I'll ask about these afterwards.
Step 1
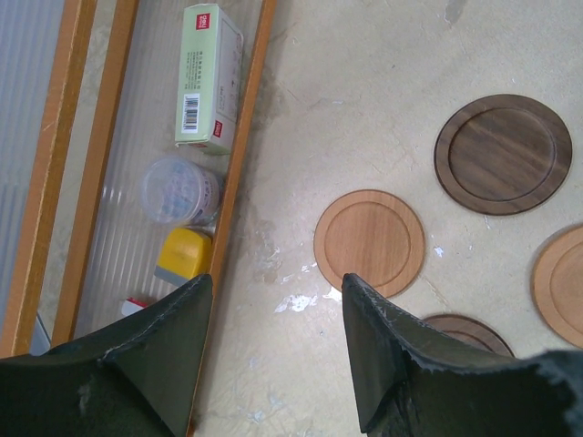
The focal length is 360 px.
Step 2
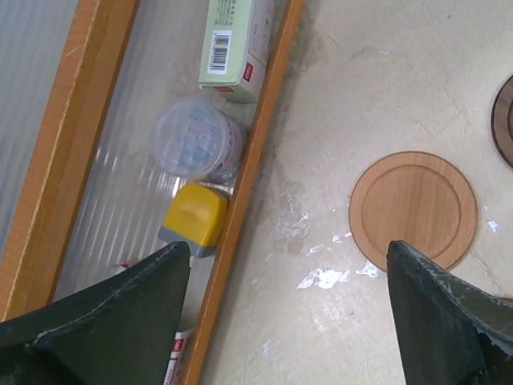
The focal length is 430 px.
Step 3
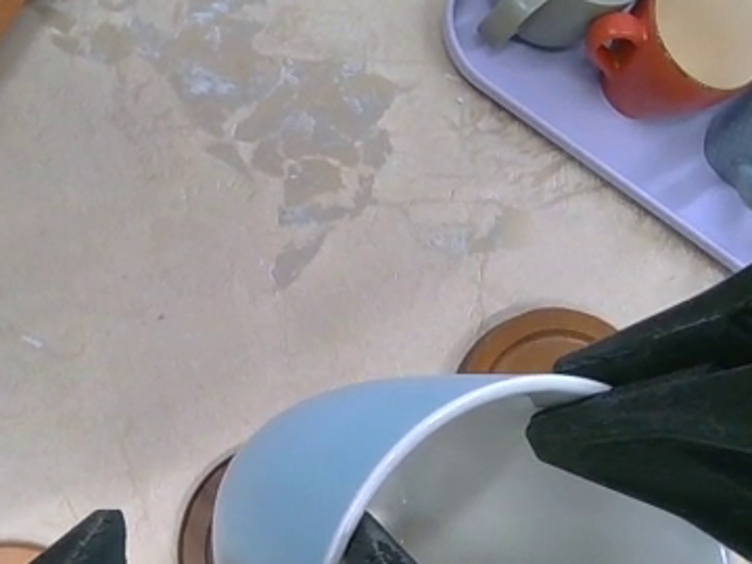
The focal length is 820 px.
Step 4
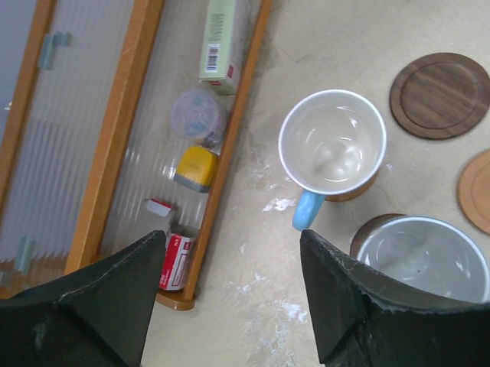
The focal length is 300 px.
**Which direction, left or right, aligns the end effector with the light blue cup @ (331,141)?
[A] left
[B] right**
B

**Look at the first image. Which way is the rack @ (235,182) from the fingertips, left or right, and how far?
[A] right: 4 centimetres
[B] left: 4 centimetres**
B

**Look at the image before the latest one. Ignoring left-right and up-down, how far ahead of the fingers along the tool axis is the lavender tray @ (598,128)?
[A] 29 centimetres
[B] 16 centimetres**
A

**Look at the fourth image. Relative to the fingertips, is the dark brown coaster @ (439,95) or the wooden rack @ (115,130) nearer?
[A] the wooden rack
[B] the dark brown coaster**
A

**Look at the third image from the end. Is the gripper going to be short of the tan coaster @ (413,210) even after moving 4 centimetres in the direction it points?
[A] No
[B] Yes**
B

